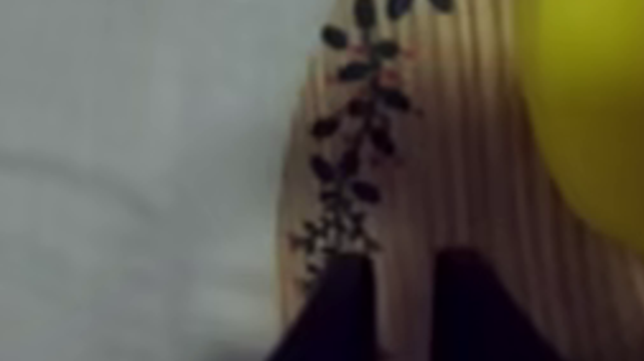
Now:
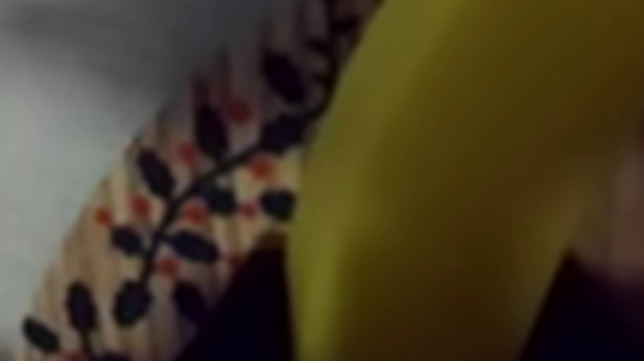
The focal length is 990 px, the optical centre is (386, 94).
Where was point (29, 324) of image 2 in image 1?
[324, 30]
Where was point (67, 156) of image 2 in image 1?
out of view
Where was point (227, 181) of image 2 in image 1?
out of view
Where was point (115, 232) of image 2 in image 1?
out of view
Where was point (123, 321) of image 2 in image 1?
[391, 15]
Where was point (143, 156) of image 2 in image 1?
out of view
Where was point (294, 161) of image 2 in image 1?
out of view
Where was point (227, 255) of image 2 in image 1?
out of view
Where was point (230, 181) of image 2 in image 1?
out of view
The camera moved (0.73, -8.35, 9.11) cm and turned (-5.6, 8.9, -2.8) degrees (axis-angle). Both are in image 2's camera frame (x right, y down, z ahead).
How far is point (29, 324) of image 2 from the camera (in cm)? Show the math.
Same point in image 1: (324, 30)
Lens distortion: too large to triangulate
Estimated depth ≈ 16.0 cm
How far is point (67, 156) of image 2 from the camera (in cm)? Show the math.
Same point in image 1: out of view, so can't triangulate
Estimated depth ≈ 17.5 cm
